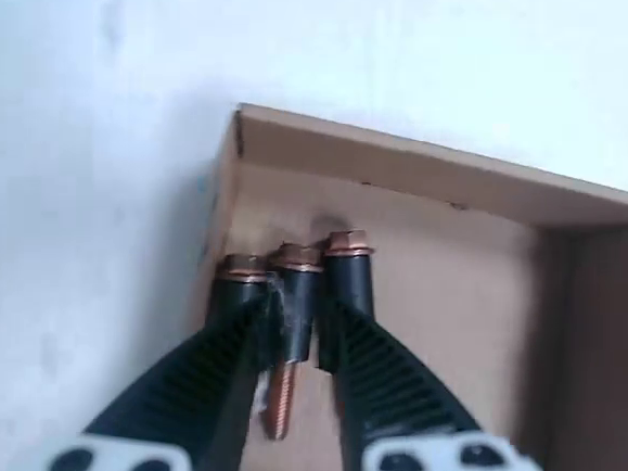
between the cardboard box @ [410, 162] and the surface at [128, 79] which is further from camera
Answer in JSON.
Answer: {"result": "surface at [128, 79]"}
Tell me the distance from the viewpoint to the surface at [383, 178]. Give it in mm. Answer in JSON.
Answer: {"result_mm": 183}
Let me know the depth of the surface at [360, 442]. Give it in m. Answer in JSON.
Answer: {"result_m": 0.082}
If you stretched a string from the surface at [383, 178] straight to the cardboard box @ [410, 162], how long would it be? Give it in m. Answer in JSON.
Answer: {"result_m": 0.023}
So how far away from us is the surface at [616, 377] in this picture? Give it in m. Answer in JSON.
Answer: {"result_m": 0.175}
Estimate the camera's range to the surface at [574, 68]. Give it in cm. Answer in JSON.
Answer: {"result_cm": 21.5}
